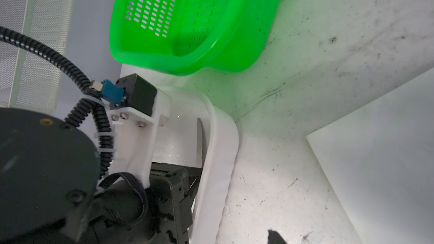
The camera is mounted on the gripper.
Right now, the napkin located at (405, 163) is 5.8 inches from the gripper tips.
